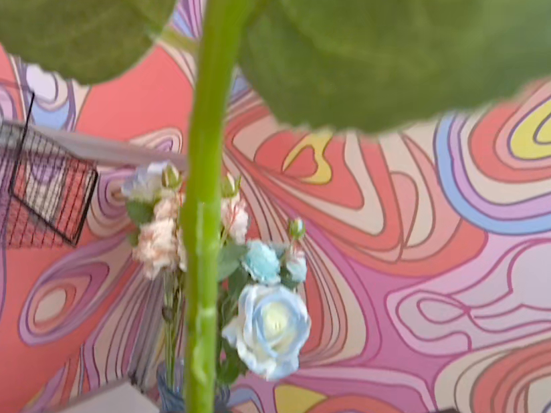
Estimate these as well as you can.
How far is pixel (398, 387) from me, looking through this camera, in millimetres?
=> I'd estimate 754 millimetres.
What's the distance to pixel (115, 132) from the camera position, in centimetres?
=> 71.6 centimetres from the camera.
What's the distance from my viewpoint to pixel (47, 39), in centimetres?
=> Approximately 6.9 centimetres.
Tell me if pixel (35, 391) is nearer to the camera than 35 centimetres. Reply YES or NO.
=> NO
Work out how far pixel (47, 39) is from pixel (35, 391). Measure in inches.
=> roughly 32.7 inches
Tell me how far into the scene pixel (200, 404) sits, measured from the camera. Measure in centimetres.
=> Depth: 7.9 centimetres.
